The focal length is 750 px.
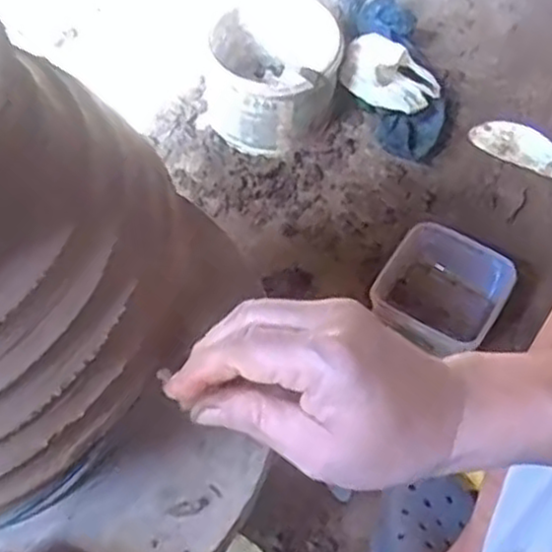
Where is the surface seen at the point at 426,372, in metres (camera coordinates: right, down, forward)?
(0.073, 0.047, 0.366)

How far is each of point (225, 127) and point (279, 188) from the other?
0.368 feet

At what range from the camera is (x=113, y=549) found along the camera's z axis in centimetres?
52.3

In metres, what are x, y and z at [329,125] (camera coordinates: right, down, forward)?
(0.074, -0.208, 1.036)

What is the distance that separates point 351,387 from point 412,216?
0.665 meters

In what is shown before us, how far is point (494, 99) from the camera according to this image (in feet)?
3.481

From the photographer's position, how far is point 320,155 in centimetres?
101.3

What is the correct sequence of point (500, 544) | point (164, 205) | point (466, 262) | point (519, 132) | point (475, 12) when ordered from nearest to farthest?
point (164, 205)
point (500, 544)
point (466, 262)
point (519, 132)
point (475, 12)

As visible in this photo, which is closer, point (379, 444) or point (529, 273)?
point (379, 444)

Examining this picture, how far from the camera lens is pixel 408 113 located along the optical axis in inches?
37.76

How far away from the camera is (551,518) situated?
1.744ft

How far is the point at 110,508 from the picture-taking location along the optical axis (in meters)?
0.533

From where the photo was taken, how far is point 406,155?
0.996 m

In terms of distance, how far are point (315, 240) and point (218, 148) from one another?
18.6 centimetres

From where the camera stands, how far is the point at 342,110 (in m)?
1.045

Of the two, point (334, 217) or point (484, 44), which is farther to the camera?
point (484, 44)

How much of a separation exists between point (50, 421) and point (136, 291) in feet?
0.247

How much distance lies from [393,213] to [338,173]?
98 mm

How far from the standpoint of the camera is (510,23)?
1119 mm

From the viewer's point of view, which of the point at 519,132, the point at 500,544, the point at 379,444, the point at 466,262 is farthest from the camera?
the point at 519,132

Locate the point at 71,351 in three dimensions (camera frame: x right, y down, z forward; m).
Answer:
(-0.098, 0.036, 0.363)

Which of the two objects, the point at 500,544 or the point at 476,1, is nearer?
the point at 500,544

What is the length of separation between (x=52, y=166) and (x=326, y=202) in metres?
0.652
